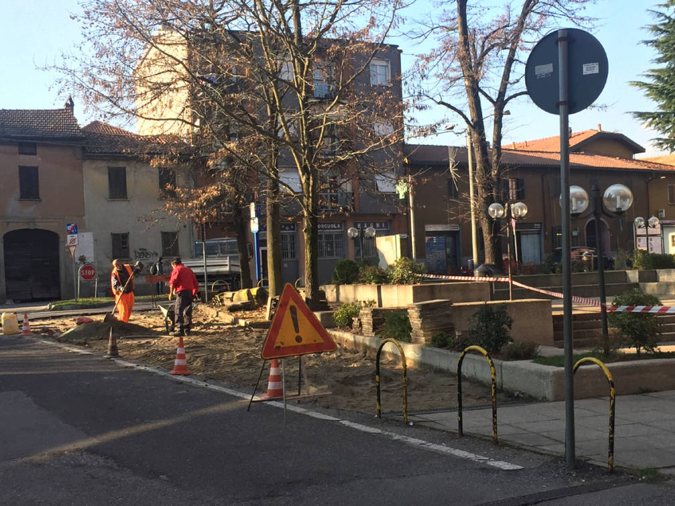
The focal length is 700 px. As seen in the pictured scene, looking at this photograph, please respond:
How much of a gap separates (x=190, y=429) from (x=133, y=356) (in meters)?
6.46

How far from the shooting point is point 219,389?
9321 millimetres

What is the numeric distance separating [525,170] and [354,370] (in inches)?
1461

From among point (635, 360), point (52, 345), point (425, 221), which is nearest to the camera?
point (635, 360)

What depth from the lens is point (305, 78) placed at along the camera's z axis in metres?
15.9

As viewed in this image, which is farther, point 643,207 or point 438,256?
point 643,207

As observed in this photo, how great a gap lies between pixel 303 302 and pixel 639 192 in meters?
48.2

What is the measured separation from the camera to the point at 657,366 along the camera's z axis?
28.6ft

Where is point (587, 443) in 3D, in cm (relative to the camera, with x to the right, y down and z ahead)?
(221, 169, 620)

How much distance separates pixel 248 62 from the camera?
15376 millimetres

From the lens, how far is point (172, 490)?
5.04 m

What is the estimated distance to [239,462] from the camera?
5.77 m

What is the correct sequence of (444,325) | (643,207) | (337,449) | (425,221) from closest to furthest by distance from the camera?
(337,449)
(444,325)
(425,221)
(643,207)

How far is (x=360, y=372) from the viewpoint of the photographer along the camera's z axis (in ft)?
34.0

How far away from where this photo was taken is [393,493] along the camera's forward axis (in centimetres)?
491

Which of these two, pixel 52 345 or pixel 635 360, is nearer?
pixel 635 360

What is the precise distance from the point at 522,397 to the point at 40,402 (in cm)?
580

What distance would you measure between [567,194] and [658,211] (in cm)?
5082

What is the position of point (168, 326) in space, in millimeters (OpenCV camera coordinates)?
(-4140, 1807, 17190)

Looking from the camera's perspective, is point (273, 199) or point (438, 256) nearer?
point (273, 199)

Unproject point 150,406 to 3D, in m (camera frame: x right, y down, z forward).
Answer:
(-2.17, 1.79, 8.15)

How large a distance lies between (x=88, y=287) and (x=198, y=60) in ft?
71.2

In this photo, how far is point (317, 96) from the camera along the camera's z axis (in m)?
26.3
